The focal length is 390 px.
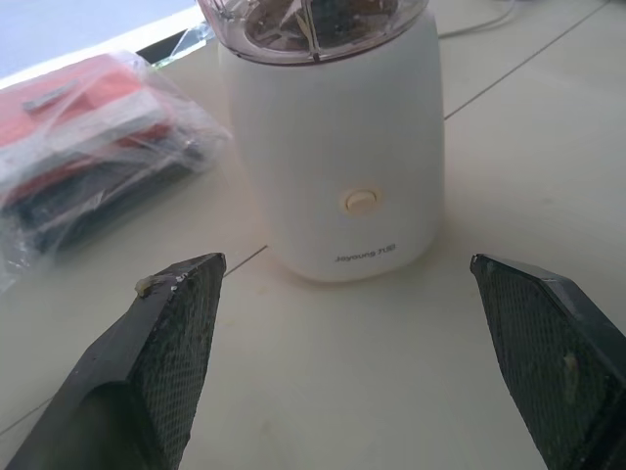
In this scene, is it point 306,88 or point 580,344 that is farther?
point 306,88

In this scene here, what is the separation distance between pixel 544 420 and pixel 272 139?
0.507ft

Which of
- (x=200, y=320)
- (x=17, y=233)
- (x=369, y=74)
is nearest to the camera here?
(x=200, y=320)

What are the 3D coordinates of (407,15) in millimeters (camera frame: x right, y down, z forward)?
(41, -95, 166)

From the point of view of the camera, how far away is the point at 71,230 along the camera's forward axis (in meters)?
0.349

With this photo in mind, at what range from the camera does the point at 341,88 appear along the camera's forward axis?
0.547ft

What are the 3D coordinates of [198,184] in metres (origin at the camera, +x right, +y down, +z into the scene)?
(-0.110, -0.049, 0.374)

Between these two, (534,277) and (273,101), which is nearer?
(534,277)

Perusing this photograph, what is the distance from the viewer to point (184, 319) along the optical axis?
0.073m

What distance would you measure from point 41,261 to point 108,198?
8.5 centimetres

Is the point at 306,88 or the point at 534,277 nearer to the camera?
the point at 534,277

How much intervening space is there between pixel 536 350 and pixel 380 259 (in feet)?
0.531

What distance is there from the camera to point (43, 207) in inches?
13.50

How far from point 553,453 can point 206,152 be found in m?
0.355

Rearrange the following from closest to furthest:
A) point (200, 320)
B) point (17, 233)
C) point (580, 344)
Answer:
1. point (580, 344)
2. point (200, 320)
3. point (17, 233)

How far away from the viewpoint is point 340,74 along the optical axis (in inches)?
6.44

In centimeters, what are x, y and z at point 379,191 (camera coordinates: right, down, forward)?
(3.5, -2.3, 20.1)

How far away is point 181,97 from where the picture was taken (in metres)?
0.393

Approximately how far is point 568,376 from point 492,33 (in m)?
0.473

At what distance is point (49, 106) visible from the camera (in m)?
0.378

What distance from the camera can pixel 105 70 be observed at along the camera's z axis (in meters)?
0.418

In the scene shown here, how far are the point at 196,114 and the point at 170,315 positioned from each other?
357 mm

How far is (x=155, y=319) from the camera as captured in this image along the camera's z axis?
0.064m
